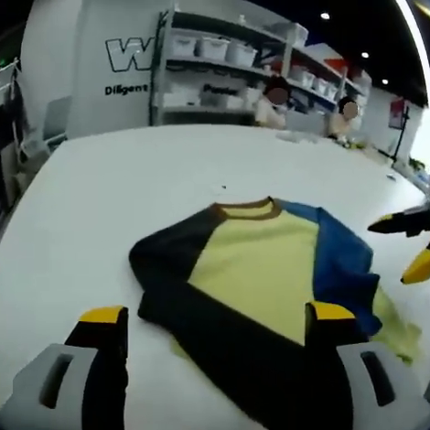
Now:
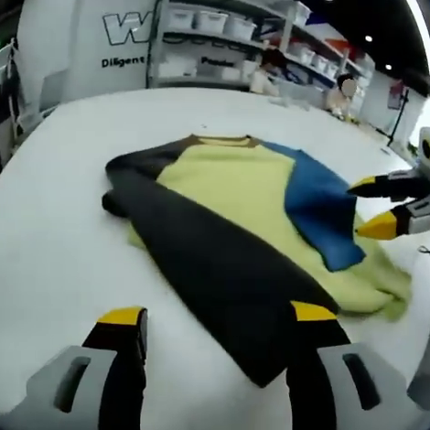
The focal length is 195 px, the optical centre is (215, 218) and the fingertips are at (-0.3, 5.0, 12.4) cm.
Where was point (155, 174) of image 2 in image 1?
[185, 270]
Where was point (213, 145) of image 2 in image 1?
[239, 220]
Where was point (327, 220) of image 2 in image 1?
[351, 299]
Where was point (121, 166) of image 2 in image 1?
[147, 255]
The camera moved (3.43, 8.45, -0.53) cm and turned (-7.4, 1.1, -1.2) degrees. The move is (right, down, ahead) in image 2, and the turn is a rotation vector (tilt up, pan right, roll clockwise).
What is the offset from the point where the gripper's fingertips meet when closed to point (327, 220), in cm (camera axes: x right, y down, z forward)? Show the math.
In image 1: (351, 299)
Lens distortion: too large to triangulate
Depth by eye ≈ 21.7 cm
Right of the camera ≈ 14.1 cm
Down from the camera ≈ 0.2 cm
From the fingertips = (right, down, depth) - fingertips = (14.1, 0.2, 21.7) - (-0.3, 5.0, 12.4) = (14.4, -4.8, 9.3) cm
Between the fingers? no
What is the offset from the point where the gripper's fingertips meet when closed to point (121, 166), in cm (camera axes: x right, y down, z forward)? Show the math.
In image 1: (147, 255)
Lens distortion: too large to triangulate
Depth by eye ≈ 22.5 cm
Right of the camera ≈ -12.3 cm
Down from the camera ≈ -6.8 cm
From the fingertips = (right, down, depth) - fingertips = (-12.3, -6.8, 22.5) - (-0.3, 5.0, 12.4) = (-12.0, -11.8, 10.1) cm
Between the fingers? no
